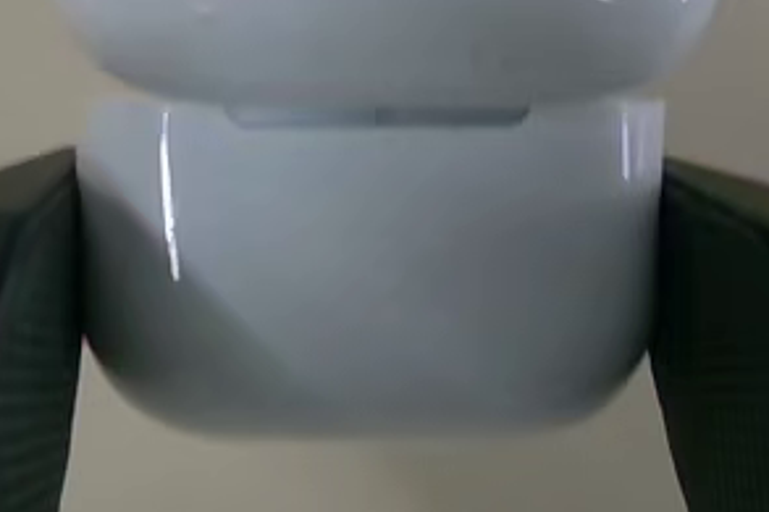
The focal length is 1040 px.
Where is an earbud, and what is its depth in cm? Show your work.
Location: (376, 216)
Edge pixels: (87, 132), (660, 132)
Size in pixels = 660 - 87 = 573 px
Real size ~ 4.7 cm
Depth = focal length * real size / size in pixels = 1040 * 4.7 / 573 = 8.5 cm
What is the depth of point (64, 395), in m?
0.082
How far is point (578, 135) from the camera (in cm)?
8.3
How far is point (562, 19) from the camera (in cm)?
7.6
